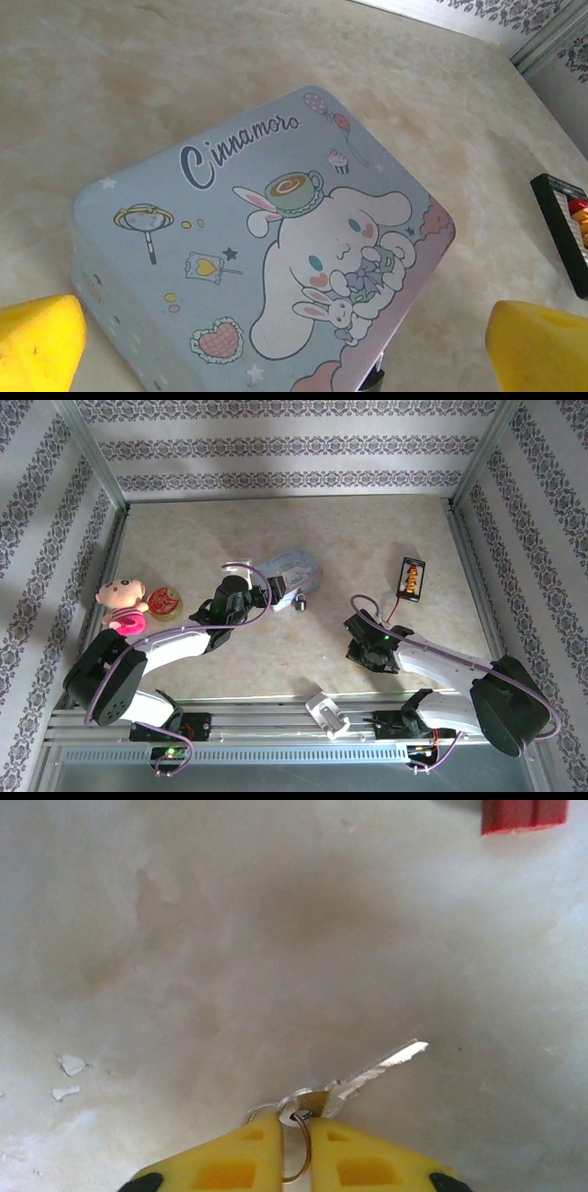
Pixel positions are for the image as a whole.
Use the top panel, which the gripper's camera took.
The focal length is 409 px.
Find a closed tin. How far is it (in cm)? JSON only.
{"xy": [269, 261], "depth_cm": 17.4}
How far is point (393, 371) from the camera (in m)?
0.253
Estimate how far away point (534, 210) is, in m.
0.437
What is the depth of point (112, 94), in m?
0.285
